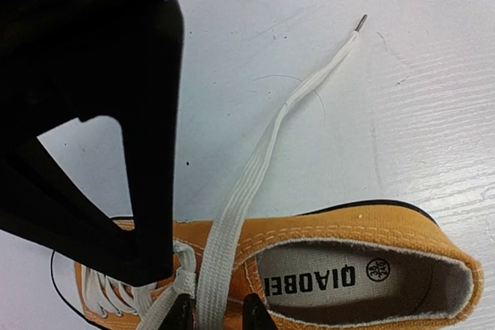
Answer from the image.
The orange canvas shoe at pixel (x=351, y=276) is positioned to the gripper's right.
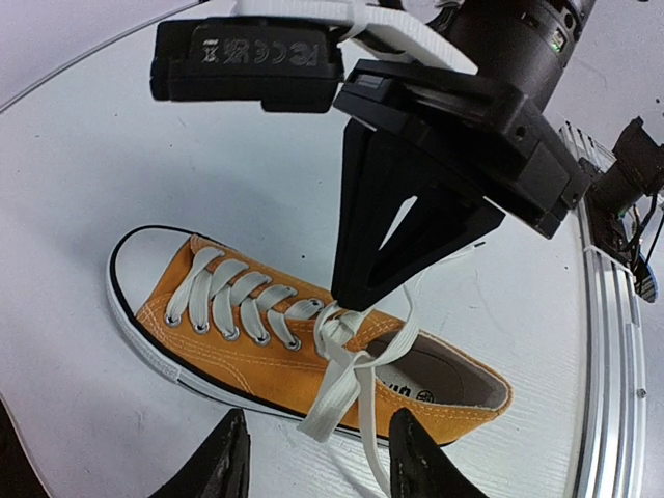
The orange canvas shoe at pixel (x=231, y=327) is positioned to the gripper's left.
